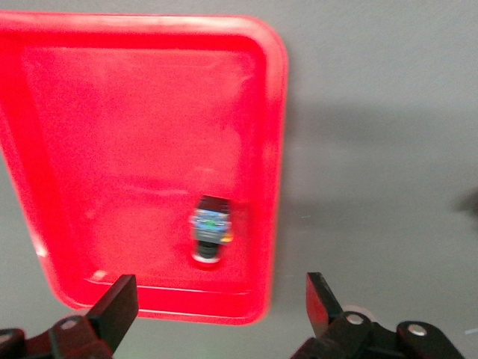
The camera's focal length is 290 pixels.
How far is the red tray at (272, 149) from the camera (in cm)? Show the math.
Actual size: about 27.1 cm
Edge pixels: (6, 165), (280, 171)
Apparent size = sqrt((280 - 6)^2 + (171 - 165)^2) = 274 px
Distance from the camera = focal length * actual size / apparent size = 290 * 27.1 / 274 = 28.7 cm
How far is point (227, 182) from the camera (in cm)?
30.6
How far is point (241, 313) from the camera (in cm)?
35.7
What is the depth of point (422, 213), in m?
0.306
